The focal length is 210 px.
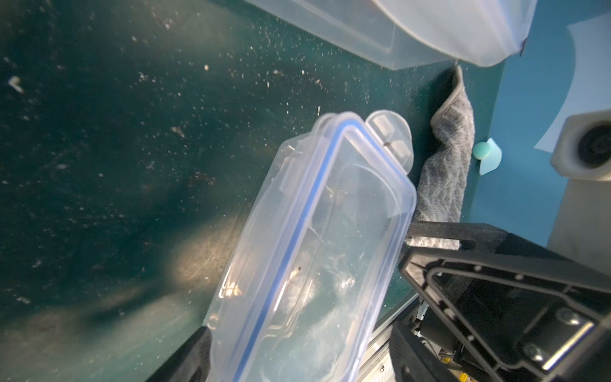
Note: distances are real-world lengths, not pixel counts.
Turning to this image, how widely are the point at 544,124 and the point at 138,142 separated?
0.682 m

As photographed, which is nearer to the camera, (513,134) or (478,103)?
(478,103)

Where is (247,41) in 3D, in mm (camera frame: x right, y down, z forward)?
(-28, -79, 109)

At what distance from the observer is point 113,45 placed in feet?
0.259

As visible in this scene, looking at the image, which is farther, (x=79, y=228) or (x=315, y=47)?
(x=315, y=47)

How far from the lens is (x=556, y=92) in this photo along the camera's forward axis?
1.382ft

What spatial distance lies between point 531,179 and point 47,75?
2.328ft

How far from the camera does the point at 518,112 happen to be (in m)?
0.460

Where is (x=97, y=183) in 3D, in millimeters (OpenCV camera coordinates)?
(-80, -9, 84)

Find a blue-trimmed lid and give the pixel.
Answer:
[333, 212]

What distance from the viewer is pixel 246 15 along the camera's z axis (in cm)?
10.6

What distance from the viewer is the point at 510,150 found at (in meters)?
0.479

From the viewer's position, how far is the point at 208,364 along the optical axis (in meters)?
0.085

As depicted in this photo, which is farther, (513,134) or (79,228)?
(513,134)

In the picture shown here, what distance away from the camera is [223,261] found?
0.414 feet

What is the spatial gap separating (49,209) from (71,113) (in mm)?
33

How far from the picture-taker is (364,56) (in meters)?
0.164

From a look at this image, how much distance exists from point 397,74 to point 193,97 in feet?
0.609
